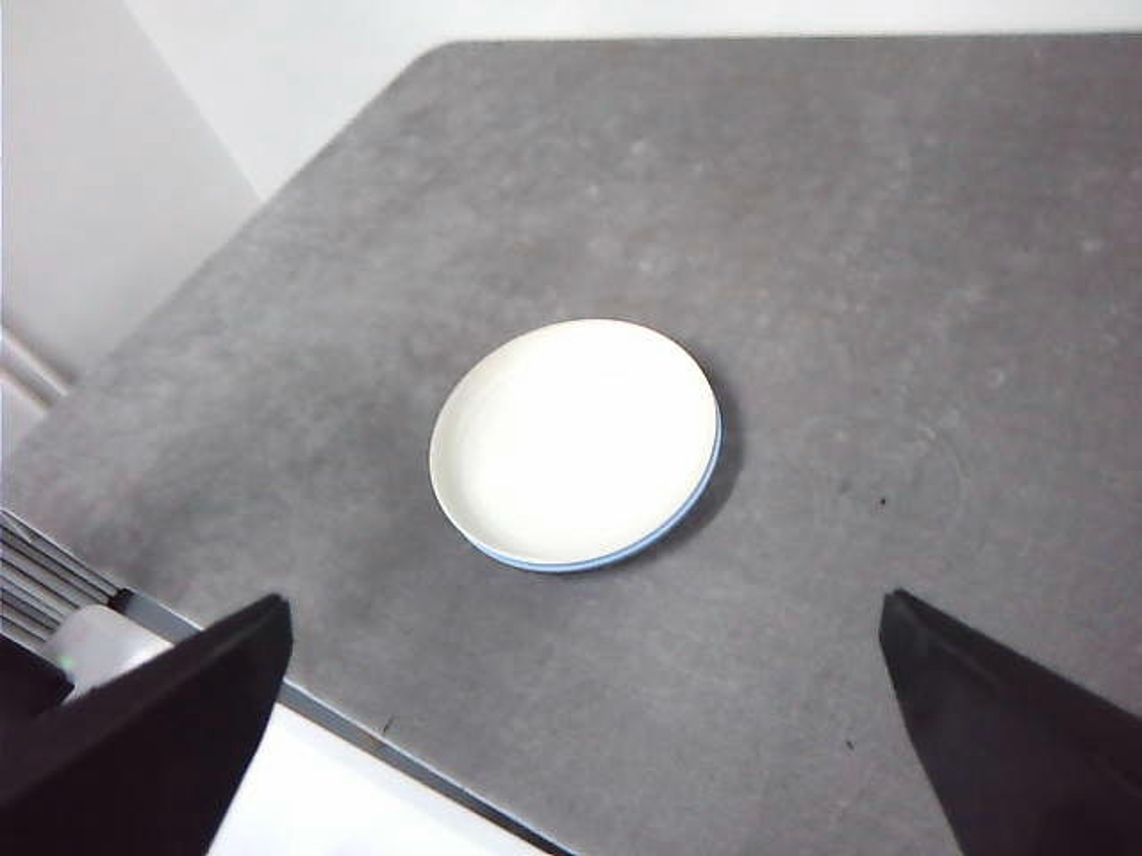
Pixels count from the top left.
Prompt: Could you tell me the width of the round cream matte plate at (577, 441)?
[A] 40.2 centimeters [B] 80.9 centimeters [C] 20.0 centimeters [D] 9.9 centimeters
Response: C

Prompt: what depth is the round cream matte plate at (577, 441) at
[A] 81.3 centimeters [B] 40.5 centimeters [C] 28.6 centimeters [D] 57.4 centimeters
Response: D

